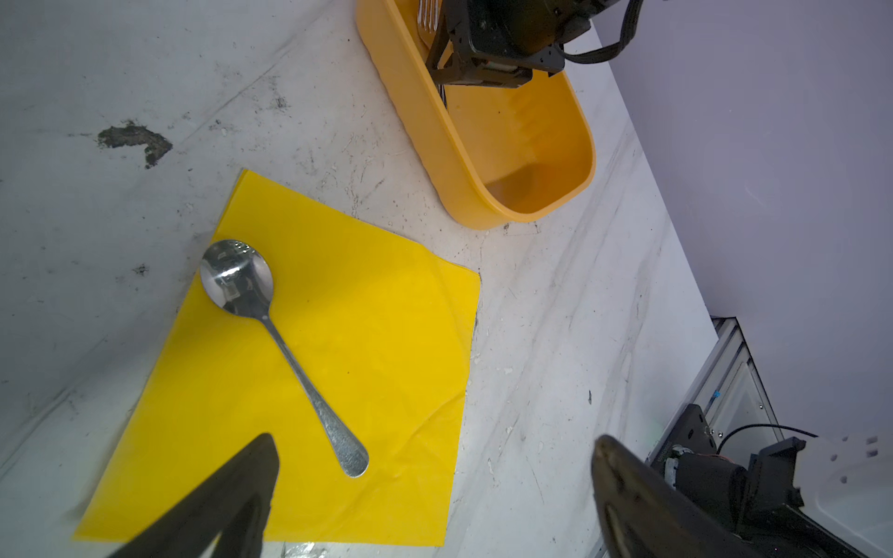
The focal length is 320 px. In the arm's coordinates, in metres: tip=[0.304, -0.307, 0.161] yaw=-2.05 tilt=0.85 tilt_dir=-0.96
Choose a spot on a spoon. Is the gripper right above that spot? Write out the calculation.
Spoon: pixel (237, 277)
Spot straight below the gripper: (339, 407)
Error right in the picture: about -0.067 m
Error up in the picture: about 0.073 m
Picture right, in the arm's axes = (cos(yaw), sin(yaw)) = (cos(-2.05), sin(-2.05)) = (-0.461, -0.887)
Picture up, in the arm's axes = (-sin(yaw), cos(yaw)) = (0.887, -0.461)
Move = error right * picture right + error up * picture up = -0.067 * (-0.461, -0.887) + 0.073 * (0.887, -0.461) = (0.096, 0.026) m
New position = tip + move = (0.304, -0.307) + (0.096, 0.026) = (0.400, -0.281) m
Length of the move = sqrt(0.096^2 + 0.026^2) = 0.099 m
Lined up (within 0.02 m)? 0.099 >= 0.02, so no
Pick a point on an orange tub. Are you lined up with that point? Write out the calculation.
Orange tub: pixel (507, 152)
Spot straight below the gripper: (339, 407)
Error right in the picture: about 0.155 m
Error up in the picture: about 0.231 m
Picture right, in the arm's axes = (cos(yaw), sin(yaw)) = (cos(-2.05), sin(-2.05)) = (-0.461, -0.887)
Picture up, in the arm's axes = (-sin(yaw), cos(yaw)) = (0.887, -0.461)
Move = error right * picture right + error up * picture up = 0.155 * (-0.461, -0.887) + 0.231 * (0.887, -0.461) = (0.133, -0.244) m
New position = tip + move = (0.304, -0.307) + (0.133, -0.244) = (0.437, -0.551) m
Length of the move = sqrt(0.133^2 + (-0.244)^2) = 0.278 m
Lined up (within 0.02 m)? 0.278 >= 0.02, so no
